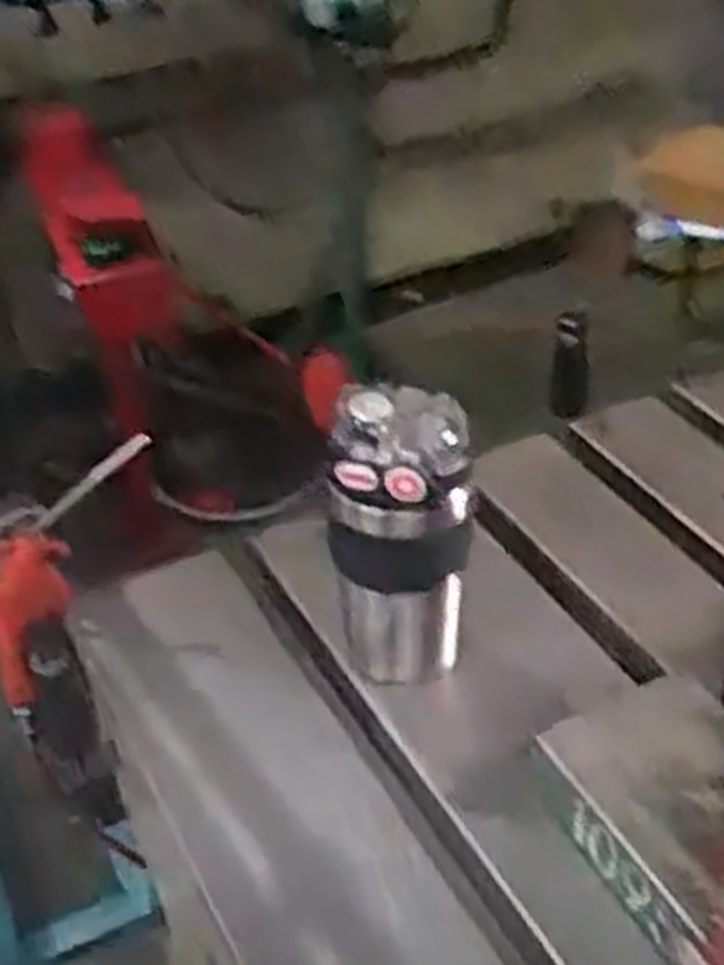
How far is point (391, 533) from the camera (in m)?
0.693
